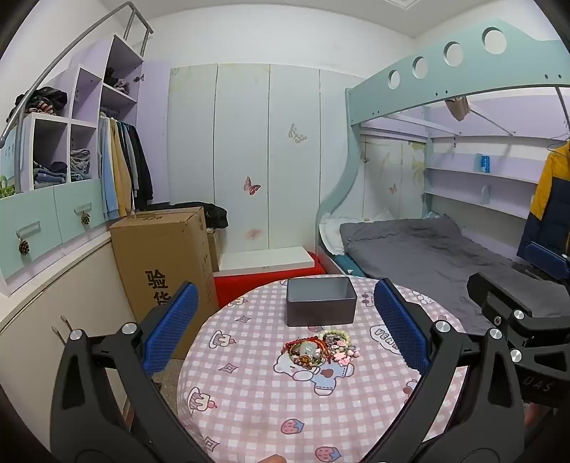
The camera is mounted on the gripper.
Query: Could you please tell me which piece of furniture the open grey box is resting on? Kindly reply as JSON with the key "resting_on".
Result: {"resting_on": "table"}
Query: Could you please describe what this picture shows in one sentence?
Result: A black gripper with blue pads reaches towards a table with a pink checked cloth, holding an open grey box and a pile of colourful beaded jewellery, in a bedroom with a bed, shelves and a cardboard carton.
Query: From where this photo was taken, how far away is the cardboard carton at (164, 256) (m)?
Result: 0.850m
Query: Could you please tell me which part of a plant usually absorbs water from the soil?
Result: The roots
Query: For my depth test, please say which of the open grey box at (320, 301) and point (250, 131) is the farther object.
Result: Point (250, 131)
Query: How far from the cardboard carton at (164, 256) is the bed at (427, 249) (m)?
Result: 1.478m
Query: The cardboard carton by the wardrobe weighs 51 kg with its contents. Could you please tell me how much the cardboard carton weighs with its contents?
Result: The carton weighs 51 kg with its contents.
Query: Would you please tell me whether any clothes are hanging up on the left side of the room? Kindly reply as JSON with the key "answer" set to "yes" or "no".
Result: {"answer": "yes"}
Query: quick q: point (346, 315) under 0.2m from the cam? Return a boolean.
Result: False
